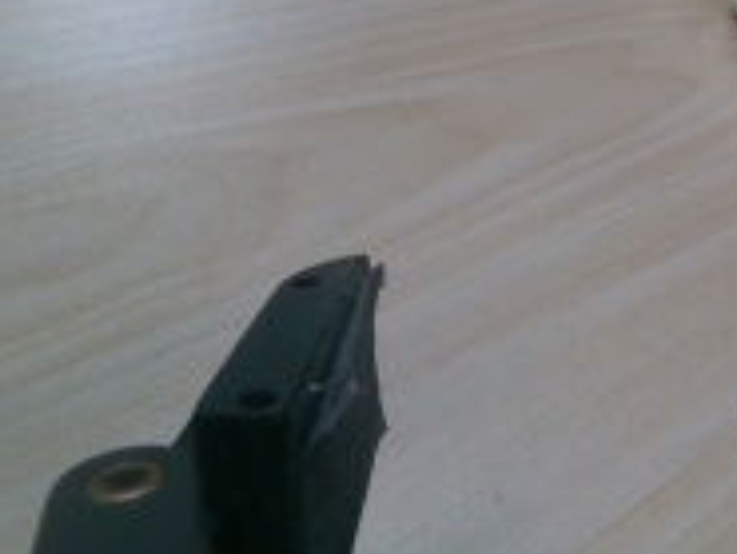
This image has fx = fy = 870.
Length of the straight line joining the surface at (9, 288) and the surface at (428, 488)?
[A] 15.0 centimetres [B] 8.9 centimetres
B
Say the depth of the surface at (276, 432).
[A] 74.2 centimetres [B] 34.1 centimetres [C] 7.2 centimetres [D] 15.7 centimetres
C
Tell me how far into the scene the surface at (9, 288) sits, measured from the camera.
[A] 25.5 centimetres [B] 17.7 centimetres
B
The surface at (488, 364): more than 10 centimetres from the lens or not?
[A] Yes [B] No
A
